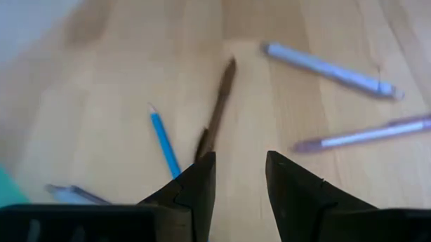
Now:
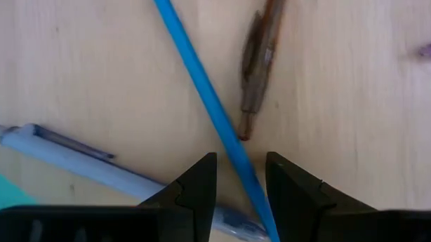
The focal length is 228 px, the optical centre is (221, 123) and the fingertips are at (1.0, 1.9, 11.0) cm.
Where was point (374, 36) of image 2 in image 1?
[269, 139]
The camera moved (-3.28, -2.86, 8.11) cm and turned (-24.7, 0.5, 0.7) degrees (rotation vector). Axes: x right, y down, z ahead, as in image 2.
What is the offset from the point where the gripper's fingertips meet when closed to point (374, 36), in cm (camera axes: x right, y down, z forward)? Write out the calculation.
In image 1: (269, 139)
Lens distortion: small
Without the rotation = (269, 139) rotated by (24.7, -0.5, -0.7) degrees = (270, 36)
Shift in x = 270 - 374 = -104 px
Pixels from centre = 270 - 221 = 49 px
Depth = (focal length * move right - pixels from centre * move ahead) / shift = (228 * (-3.28) - 49 * 8.11) / (-104) = (-747.84 - 397.39) / (-104) = -1145.23 / (-104) = 11.0 cm
Right of the camera ≈ 7.5 cm
Down from the camera ≈ -4.3 cm
From the fingertips = (right, down, depth) - fingertips = (7.5, -4.3, 11.0) - (1.0, 1.9, 11.0) = (6.5, -6.2, 0.0) cm
Would closing now pinch that exact spot? no
